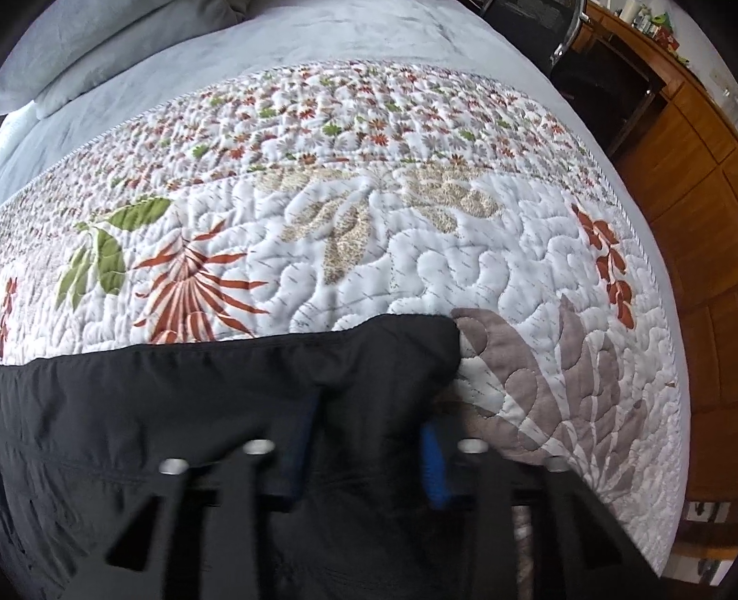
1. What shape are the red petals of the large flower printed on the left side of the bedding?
They are long, thin and pointed.
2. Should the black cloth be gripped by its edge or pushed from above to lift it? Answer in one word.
Edge
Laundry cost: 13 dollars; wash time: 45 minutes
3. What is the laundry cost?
The laundry cost is 13 dollars.
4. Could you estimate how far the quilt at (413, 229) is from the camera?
0.146 meters
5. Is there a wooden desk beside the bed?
Yes, there is a wooden desk beside the bed.
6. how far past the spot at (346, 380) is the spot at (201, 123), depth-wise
0.064 meters
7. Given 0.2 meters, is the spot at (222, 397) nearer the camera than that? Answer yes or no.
Yes
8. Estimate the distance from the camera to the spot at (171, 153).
0.166 meters
